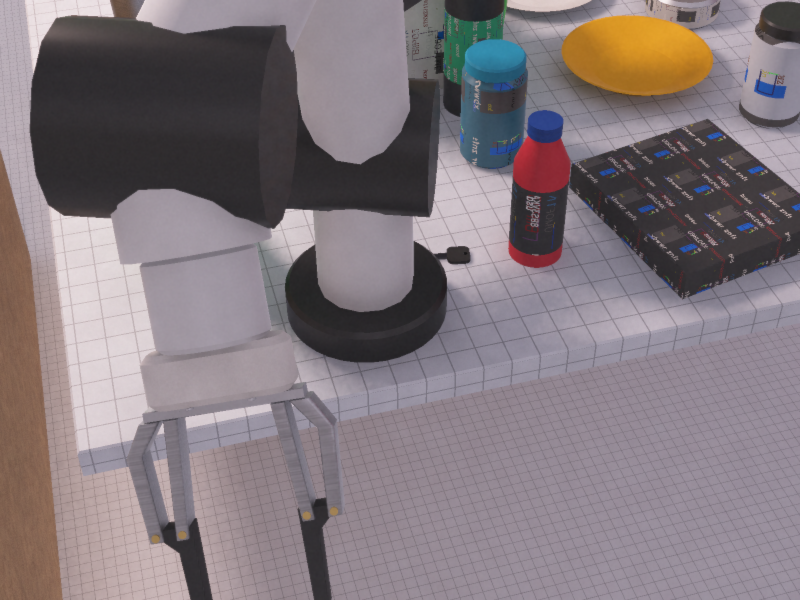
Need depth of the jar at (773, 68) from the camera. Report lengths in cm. 124.2 centimeters.
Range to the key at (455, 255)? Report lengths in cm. 114.6 centimeters.
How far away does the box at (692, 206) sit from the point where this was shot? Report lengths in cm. 115.2 centimeters.
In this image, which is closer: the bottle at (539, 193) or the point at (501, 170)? The bottle at (539, 193).
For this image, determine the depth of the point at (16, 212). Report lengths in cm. 210.1 centimeters.
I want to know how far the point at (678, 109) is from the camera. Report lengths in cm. 132.2 centimeters.
